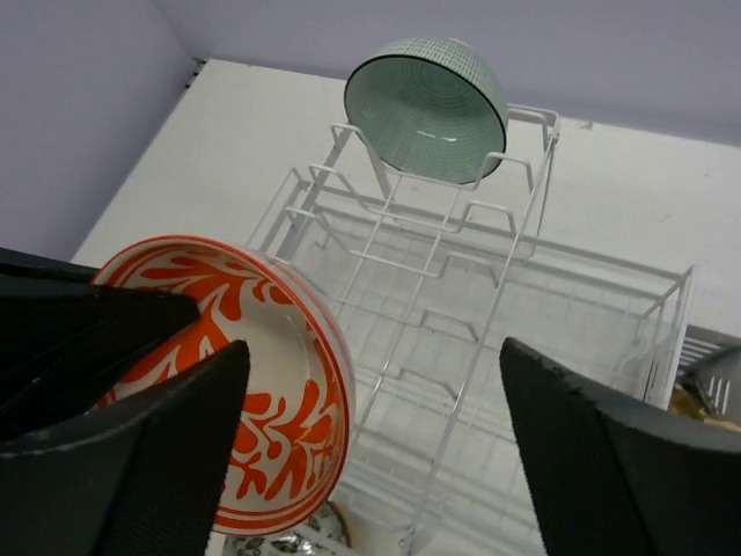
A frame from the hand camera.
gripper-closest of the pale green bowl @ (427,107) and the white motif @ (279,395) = the white motif
